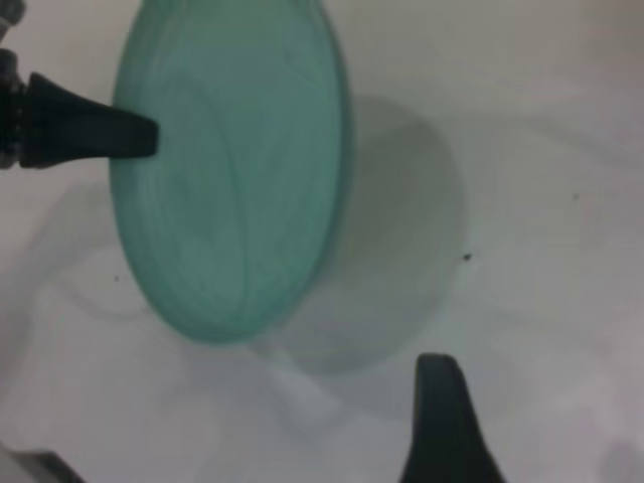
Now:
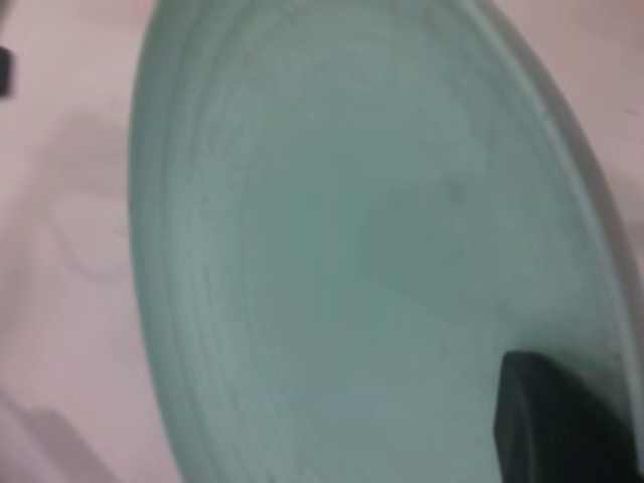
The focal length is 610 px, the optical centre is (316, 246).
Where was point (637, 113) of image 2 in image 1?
[583, 197]
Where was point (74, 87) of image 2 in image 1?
hidden
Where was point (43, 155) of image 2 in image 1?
[36, 204]
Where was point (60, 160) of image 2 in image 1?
[55, 209]
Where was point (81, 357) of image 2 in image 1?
[71, 395]
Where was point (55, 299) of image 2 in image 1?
[44, 340]
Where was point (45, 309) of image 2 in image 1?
[33, 349]
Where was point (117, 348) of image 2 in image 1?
[111, 386]
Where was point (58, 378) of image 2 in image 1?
[46, 416]
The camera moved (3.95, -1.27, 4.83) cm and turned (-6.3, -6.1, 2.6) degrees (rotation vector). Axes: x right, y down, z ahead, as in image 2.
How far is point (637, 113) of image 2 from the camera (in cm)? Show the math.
Same point in image 1: (583, 197)
Lens distortion: small
Without the rotation = (583, 197) rotated by (6.3, 6.1, -2.6) degrees = (666, 109)
Parallax in x = 666 - 637 = 29 px
Pixels from centre = 666 - 316 = 350 px
Depth = (focal length · move right - pixels from centre · move ahead) / parallax = (610 · 3.95 - 350 · 4.83) / 29 = (2409.5 - 1690.5) / 29 = 719 / 29 = 24.8 cm
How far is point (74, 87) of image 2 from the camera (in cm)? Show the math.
Same point in image 1: hidden, so can't triangulate
Depth ≈ 53.9 cm
